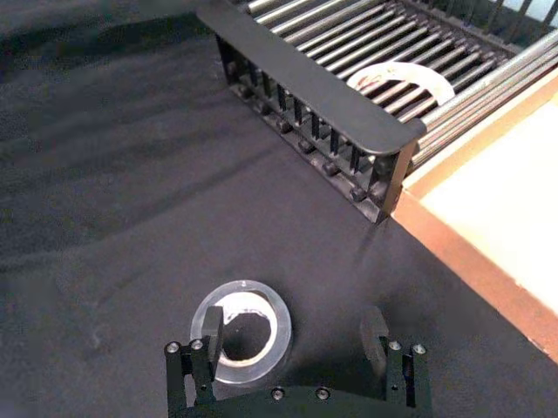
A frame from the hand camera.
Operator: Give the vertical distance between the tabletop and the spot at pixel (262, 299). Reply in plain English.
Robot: It's 1.6 centimeters up.
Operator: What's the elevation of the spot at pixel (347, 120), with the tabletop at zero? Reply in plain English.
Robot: Its height is 8.6 centimeters.
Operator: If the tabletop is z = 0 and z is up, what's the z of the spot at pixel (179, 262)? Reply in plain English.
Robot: Its height is 0.0 centimeters.
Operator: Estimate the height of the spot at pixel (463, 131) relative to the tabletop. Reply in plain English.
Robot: It's 4.1 centimeters up.
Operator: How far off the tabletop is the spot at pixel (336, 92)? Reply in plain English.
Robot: Its height is 8.6 centimeters.
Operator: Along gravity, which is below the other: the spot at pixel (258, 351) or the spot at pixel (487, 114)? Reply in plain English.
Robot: The spot at pixel (258, 351) is lower.
